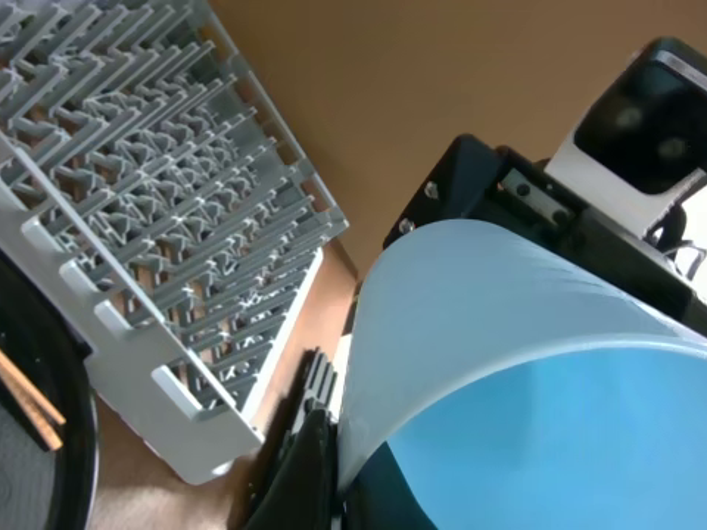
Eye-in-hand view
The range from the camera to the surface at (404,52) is 31in.
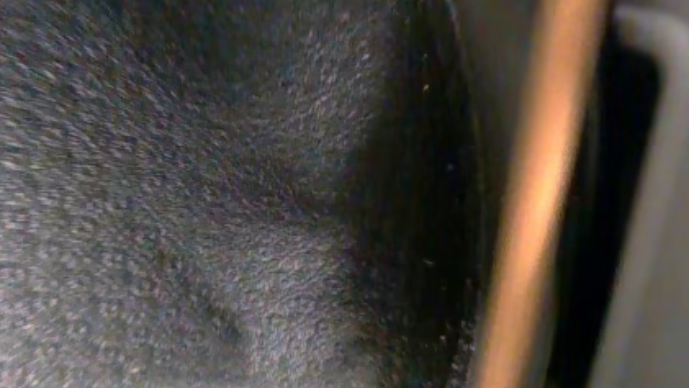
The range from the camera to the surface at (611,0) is 3in.
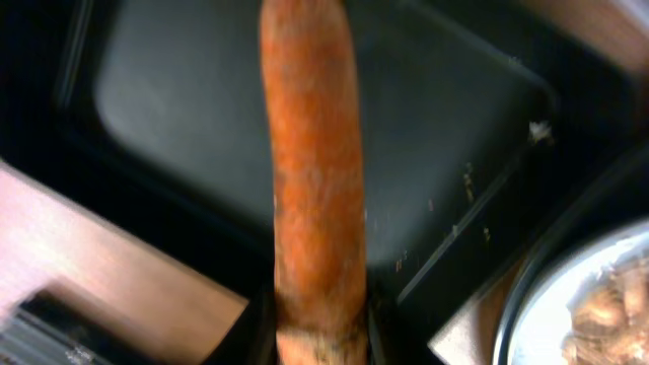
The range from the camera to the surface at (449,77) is 7in.
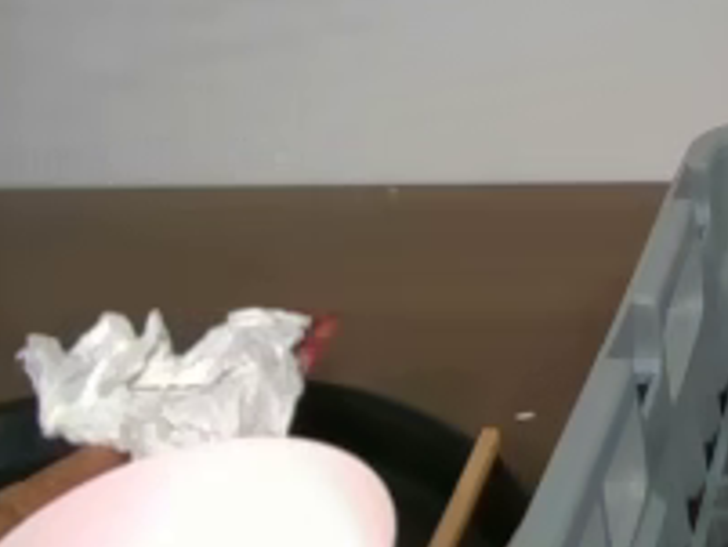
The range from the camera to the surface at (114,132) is 30in.
